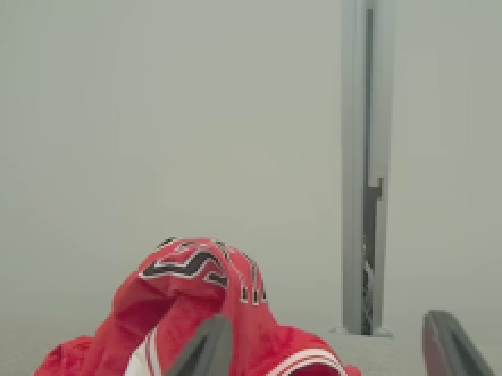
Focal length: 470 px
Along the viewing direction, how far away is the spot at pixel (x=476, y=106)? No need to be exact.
66 cm
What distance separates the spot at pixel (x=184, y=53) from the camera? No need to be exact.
79 cm
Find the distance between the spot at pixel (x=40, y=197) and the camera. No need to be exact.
92 cm
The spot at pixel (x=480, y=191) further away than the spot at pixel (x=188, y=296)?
Yep
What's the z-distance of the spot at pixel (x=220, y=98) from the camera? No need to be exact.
78 cm
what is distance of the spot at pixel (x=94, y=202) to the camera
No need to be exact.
89 cm
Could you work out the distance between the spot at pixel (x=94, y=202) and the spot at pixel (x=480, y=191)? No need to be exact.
65 cm
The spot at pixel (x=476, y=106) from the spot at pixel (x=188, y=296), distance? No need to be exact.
55 cm
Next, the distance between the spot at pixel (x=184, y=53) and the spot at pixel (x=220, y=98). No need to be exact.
9 cm
